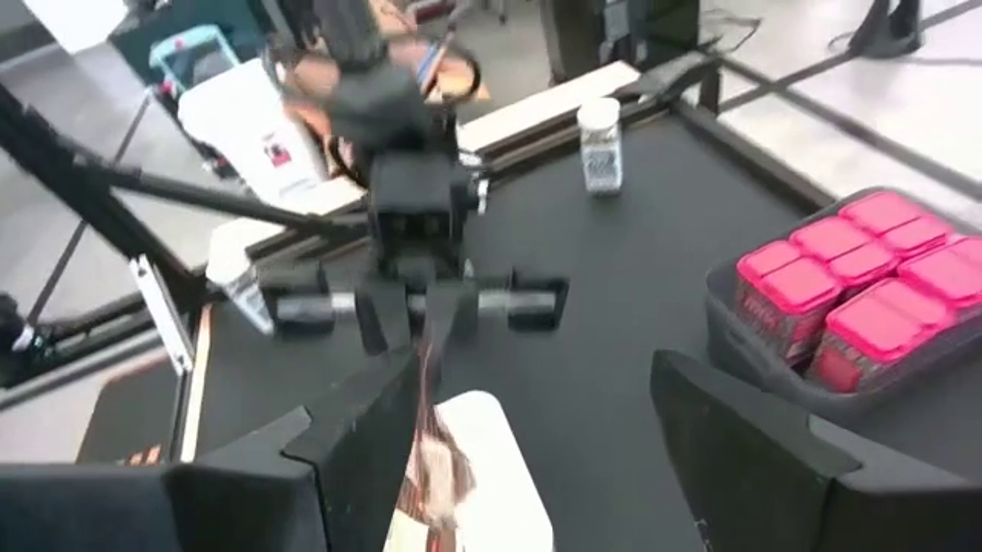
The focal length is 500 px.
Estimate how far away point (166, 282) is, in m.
0.640
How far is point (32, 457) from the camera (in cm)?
178.1
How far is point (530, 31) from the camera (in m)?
3.283
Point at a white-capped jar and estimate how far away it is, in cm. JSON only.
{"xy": [599, 115], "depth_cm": 56.7}
